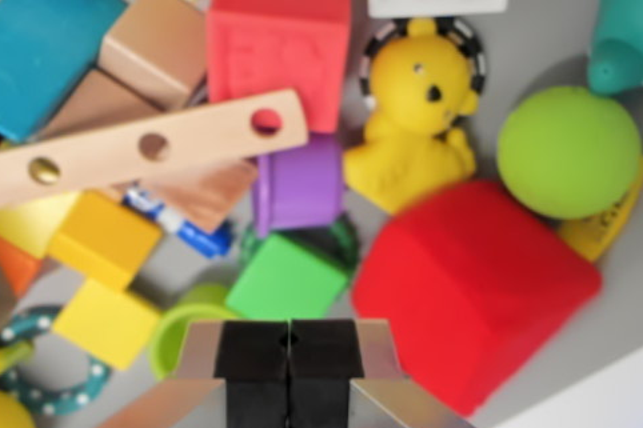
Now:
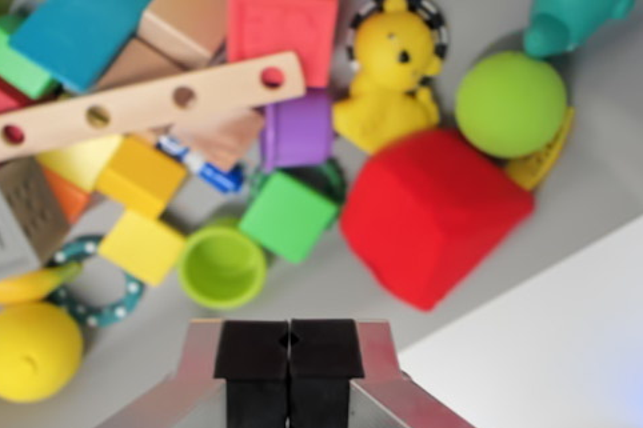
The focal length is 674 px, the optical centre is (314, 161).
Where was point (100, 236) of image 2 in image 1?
[57, 308]
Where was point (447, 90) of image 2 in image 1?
[486, 131]
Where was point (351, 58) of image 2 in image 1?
[365, 92]
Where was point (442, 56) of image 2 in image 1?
[479, 91]
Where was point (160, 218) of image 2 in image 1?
[129, 288]
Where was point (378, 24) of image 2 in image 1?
[400, 52]
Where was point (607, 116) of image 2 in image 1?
out of view
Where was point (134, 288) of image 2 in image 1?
[98, 372]
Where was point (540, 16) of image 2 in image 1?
[608, 42]
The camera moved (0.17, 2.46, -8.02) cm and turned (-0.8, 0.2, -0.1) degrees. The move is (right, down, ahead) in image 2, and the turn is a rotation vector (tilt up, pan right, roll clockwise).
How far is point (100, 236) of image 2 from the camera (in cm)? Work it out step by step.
Match in image 1: (57, 308)
Lens distortion: small
Corrected for the turn = (57, 308) rotated by (0.8, -0.2, 0.1) degrees = (55, 298)
Parallax in y = 298 - 236 = 62 px
Pixels from centre = 298 - 161 = 137 px
Depth = (focal length * move down - pixels from centre * move ahead) / parallax = (674 * 2.46 - 137 * (-8.02)) / 62 = (1658.04 - (-1098.74)) / 62 = 2756.78 / 62 = 44.5 cm
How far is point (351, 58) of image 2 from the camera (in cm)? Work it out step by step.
Match in image 1: (365, 92)
Lens distortion: small
Corrected for the turn = (365, 92) rotated by (0.8, -0.2, 0.1) degrees = (363, 83)
Parallax in y = 83 - 58 = 25 px
Pixels from centre = 83 - 161 = -78 px
Depth = (focal length * move down - pixels from centre * move ahead) / parallax = (674 * 2.46 - (-78) * (-8.02)) / 25 = (1658.04 - 625.56) / 25 = 1032.48 / 25 = 41.3 cm
